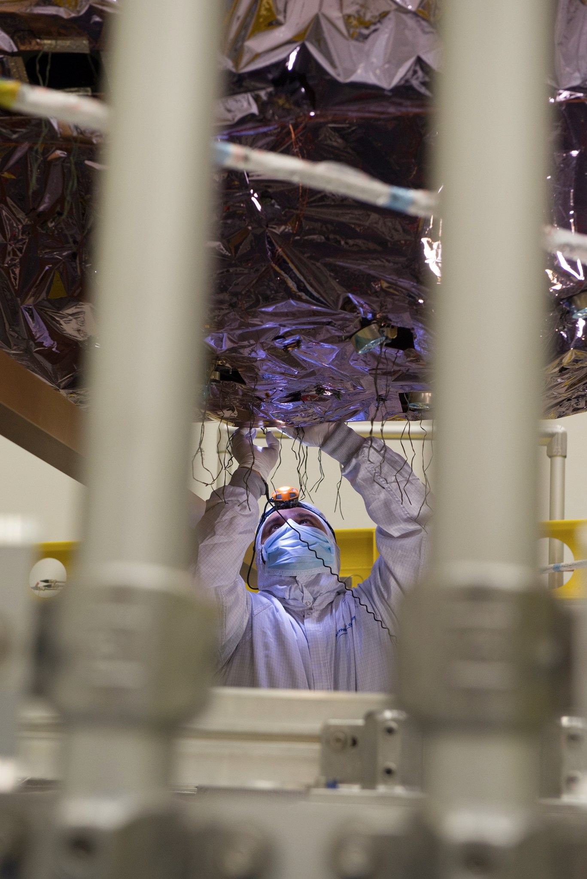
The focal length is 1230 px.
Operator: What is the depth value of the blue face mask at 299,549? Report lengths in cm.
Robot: 250 cm.
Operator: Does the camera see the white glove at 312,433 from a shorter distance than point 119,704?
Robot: No.
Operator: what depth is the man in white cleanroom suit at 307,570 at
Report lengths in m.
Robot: 2.51 m.
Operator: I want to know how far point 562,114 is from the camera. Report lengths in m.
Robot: 1.43 m.
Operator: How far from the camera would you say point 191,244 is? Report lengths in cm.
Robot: 109 cm.
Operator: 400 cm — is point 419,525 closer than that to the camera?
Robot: Yes.
